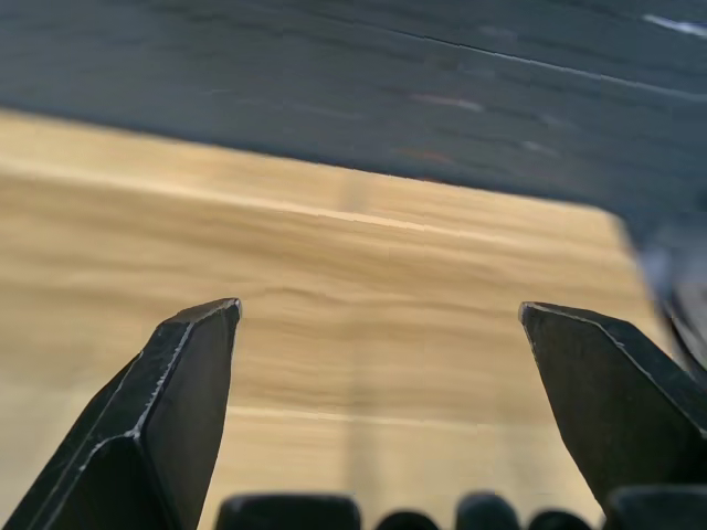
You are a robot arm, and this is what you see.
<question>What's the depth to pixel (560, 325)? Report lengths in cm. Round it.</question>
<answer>9</answer>
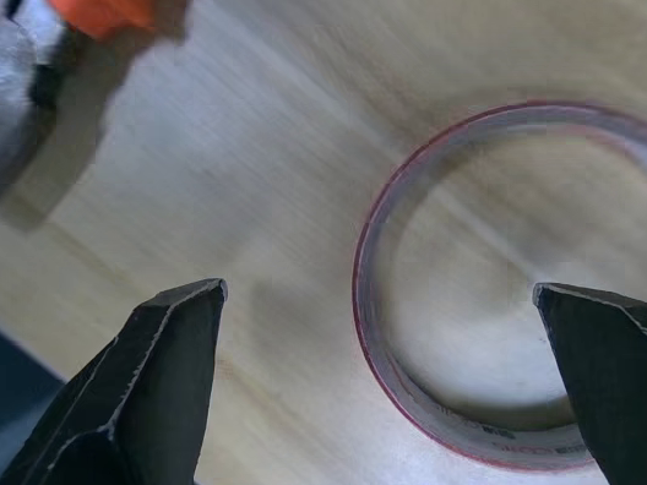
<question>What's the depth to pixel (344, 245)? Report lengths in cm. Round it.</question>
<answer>12</answer>
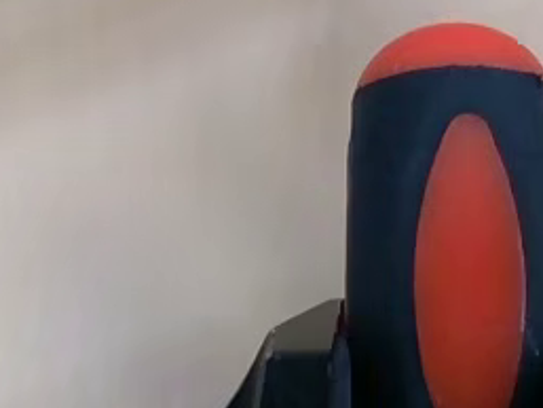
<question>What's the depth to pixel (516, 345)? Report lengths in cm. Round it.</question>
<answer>8</answer>
